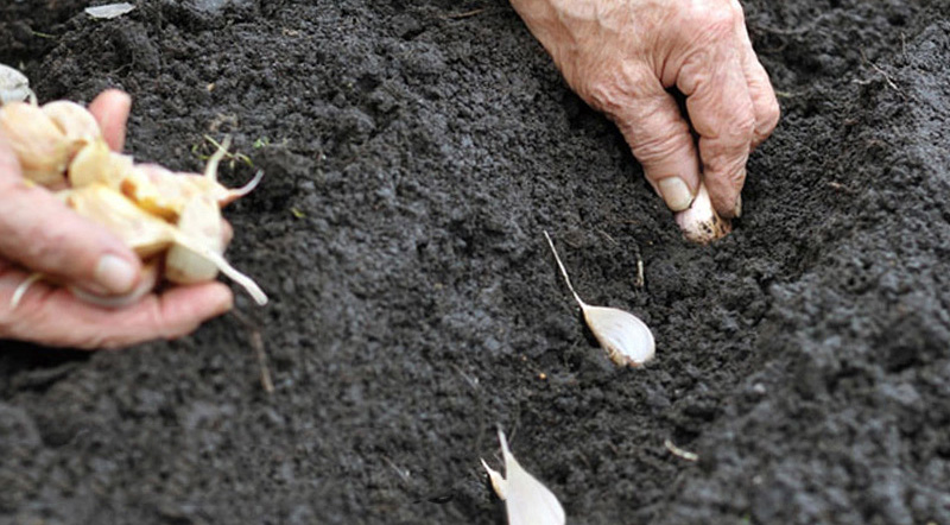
[INFO] nearer of pixel (146, 441) and the garlic clove in soil @ (613, 327): Pixel (146, 441)
[INFO] camera-to-pixel (504, 278) distance: 20.6 inches
[INFO] lens-to-pixel (317, 190) distance: 19.9 inches
